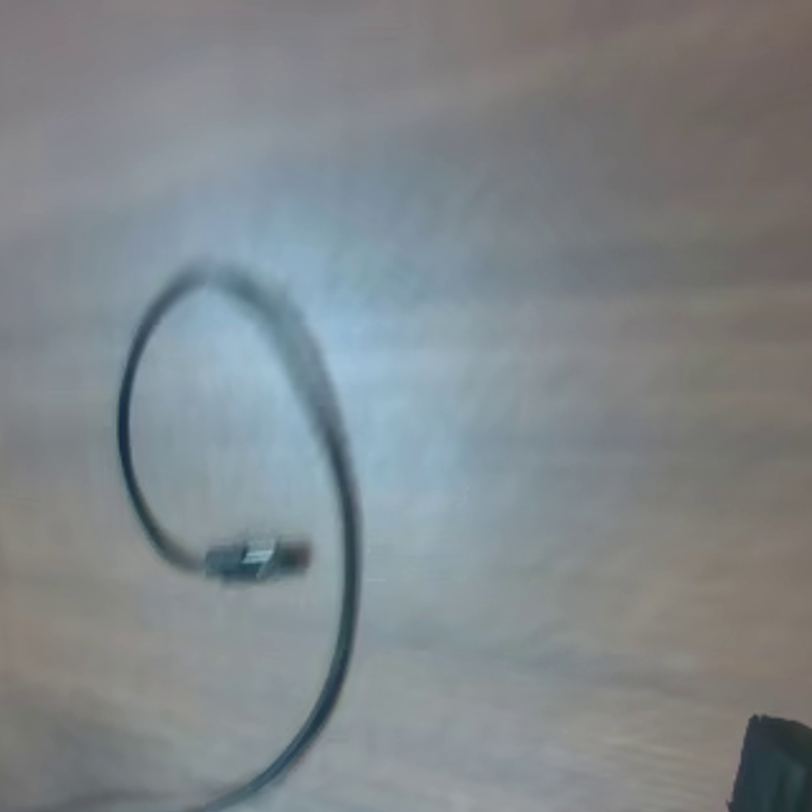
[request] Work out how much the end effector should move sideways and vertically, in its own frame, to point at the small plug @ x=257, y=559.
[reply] Move the gripper 0.036 m to the left and 0.076 m down.
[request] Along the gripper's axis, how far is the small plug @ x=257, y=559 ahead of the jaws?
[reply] Still 0.166 m.
